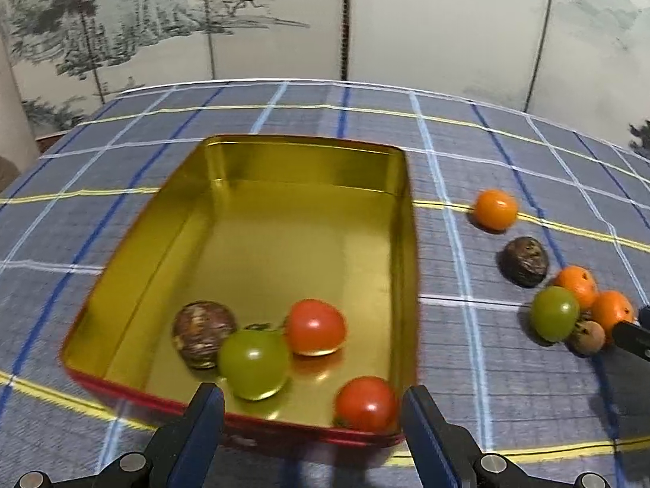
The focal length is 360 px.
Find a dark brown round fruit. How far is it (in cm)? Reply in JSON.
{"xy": [202, 325], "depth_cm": 19.1}
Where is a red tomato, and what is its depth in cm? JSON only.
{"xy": [314, 331], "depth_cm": 19.2}
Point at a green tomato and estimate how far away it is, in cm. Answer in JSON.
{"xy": [251, 358], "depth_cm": 17.4}
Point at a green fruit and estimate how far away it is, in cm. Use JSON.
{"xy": [554, 309], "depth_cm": 19.5}
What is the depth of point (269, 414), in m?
0.187
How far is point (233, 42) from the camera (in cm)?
89.1
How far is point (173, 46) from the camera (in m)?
0.938
